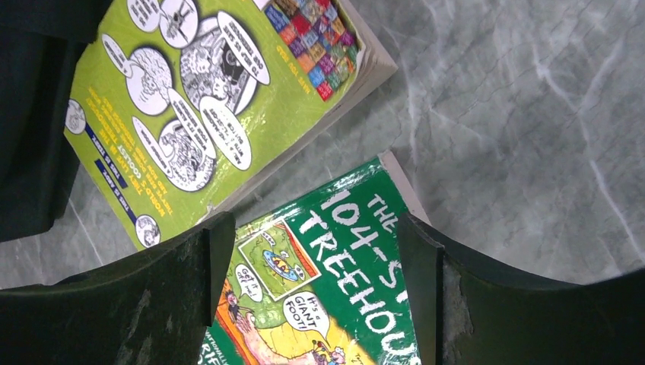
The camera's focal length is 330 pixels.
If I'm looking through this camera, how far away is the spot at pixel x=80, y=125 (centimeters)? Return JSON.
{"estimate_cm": 21.5}
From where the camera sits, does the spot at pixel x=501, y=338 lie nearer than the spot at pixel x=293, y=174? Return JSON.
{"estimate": true}
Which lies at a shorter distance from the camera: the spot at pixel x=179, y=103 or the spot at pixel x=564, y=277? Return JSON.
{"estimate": "spot at pixel x=564, y=277"}
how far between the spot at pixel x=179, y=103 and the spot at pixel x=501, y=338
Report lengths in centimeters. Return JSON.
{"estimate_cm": 17.9}
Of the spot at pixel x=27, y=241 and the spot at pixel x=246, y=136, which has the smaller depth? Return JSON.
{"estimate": "spot at pixel x=246, y=136"}
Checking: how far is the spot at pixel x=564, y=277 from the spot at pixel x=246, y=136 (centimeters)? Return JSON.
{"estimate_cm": 16.9}
